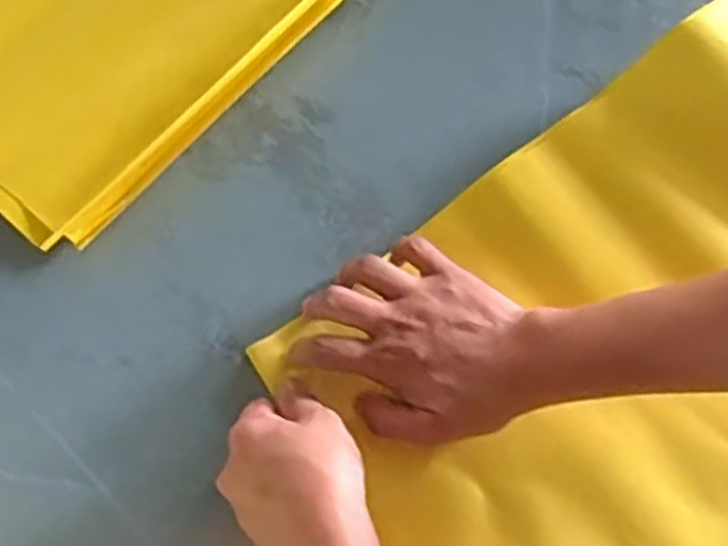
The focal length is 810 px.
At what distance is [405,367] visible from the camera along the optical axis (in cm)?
41.2

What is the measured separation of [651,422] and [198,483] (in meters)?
0.248

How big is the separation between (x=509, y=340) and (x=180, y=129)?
24.0 centimetres

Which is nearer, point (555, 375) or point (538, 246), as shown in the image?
point (555, 375)

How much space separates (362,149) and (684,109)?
0.192 m

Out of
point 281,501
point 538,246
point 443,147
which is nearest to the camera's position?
point 281,501

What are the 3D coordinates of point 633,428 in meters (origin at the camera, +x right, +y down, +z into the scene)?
(0.141, 0.082, 0.406)

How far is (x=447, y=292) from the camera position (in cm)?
42.2

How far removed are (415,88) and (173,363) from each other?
22.5 centimetres

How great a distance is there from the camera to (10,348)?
0.491 meters

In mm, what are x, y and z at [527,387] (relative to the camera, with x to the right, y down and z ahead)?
(81, 57, 391)

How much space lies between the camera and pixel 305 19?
1.702ft

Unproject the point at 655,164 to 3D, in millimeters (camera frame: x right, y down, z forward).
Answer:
(166, -61, 442)

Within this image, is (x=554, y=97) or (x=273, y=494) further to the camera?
(x=554, y=97)

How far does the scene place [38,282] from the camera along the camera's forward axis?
19.56 inches

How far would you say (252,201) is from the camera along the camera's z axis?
50.0 cm

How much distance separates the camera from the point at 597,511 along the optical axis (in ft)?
1.304

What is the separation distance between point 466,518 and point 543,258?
0.148 m

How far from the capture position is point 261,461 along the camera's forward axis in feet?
1.278

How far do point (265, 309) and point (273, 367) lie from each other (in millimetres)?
37

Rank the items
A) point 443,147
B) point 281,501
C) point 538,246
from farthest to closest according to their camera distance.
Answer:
1. point 443,147
2. point 538,246
3. point 281,501

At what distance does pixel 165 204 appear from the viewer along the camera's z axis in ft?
1.658

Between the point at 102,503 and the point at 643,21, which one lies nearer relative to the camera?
the point at 102,503
